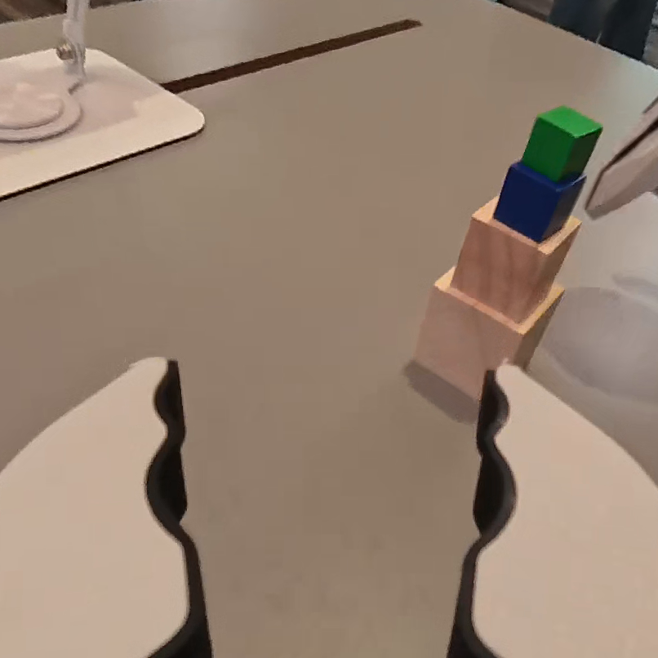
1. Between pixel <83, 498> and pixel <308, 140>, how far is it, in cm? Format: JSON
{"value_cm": 47.0}
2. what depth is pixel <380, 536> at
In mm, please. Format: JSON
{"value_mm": 269}
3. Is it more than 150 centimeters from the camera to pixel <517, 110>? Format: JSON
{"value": false}
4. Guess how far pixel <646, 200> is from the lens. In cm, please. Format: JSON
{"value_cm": 52.6}
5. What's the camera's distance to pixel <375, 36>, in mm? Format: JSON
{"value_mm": 713}
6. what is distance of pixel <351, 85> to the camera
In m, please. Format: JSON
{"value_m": 0.613}
